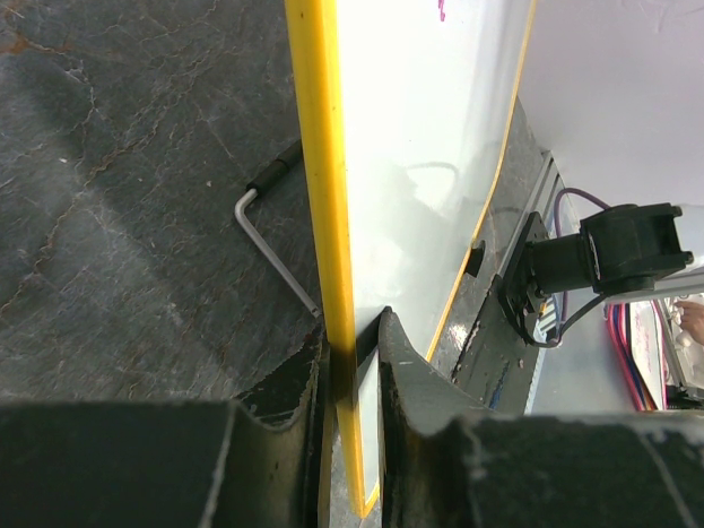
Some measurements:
Tell me if the spot at pixel <107, 236> is farther away than the spot at pixel <339, 330>.
Options: Yes | No
-> Yes
The spot at pixel <405, 131> — depth?
Options: 206 mm | 122 mm
-> 122 mm
Find the depth of the spot at pixel <138, 342>.
Options: 297 mm | 182 mm
-> 182 mm
What distance is the spot at pixel <292, 407> from the camera at?
Options: 151 mm | 555 mm | 79 mm | 290 mm
-> 79 mm
how much further is the spot at pixel <31, 340> than the spot at pixel <344, 384> from the cam
Options: 26 mm | 15 mm
-> 26 mm
